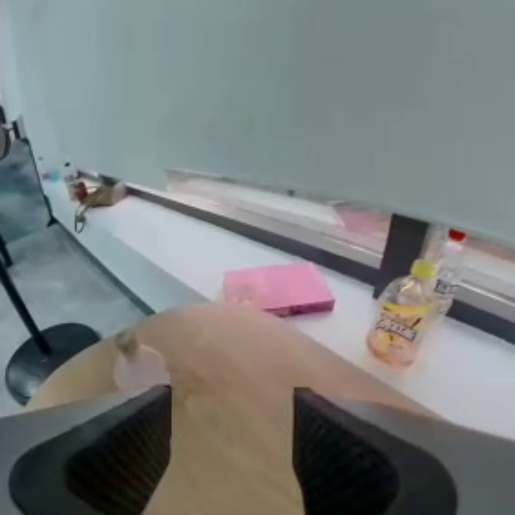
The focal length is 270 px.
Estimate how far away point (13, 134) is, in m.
2.001
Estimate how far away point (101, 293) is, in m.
1.402
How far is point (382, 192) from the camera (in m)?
0.479
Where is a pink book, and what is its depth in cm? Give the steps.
Location: (278, 289)
Opposite edges: (223, 296), (325, 285)
Apparent span = sqrt((325 - 223)**2 + (296 - 285)**2) = 103 px
Physical span ~ 25.1 cm
Depth = focal length * physical span / apparent span = 270 * 25.1 / 103 = 65.8 cm
